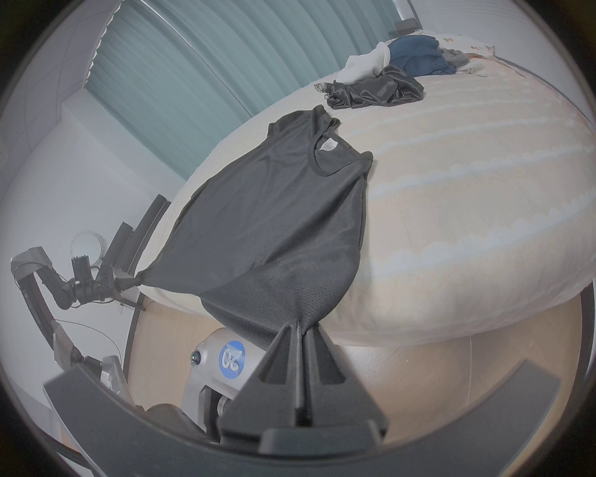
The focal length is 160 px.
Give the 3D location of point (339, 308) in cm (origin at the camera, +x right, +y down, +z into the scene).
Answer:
(3.6, 5.9, 12.7)

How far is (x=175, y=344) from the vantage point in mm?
860

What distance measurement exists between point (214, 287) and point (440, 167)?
303 mm

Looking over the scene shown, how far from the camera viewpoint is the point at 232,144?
791 millimetres

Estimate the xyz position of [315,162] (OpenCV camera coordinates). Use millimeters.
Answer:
(27, -113, 225)

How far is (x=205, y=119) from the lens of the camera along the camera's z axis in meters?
1.437

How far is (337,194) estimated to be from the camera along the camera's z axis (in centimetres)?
15.7

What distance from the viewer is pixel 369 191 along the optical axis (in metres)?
0.154

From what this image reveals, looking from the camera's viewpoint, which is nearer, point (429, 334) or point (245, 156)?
point (429, 334)

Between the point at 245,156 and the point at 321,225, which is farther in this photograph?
the point at 245,156

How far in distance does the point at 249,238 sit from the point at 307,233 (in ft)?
0.291

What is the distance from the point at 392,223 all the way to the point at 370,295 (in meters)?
0.063

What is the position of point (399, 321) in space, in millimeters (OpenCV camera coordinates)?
(83, 67, 109)

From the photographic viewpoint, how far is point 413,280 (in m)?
0.100

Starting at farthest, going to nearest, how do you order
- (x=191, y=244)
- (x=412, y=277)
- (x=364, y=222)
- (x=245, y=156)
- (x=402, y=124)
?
(x=245, y=156) → (x=191, y=244) → (x=402, y=124) → (x=364, y=222) → (x=412, y=277)

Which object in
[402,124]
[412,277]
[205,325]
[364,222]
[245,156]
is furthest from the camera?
[205,325]

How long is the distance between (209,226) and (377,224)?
29.1 cm

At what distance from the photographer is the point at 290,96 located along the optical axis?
0.885 meters

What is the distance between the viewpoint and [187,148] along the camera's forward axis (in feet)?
5.819

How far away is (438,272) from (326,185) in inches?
5.61

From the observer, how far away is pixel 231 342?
0.344 m

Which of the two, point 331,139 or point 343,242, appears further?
point 331,139

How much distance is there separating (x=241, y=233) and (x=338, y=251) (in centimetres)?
15.2
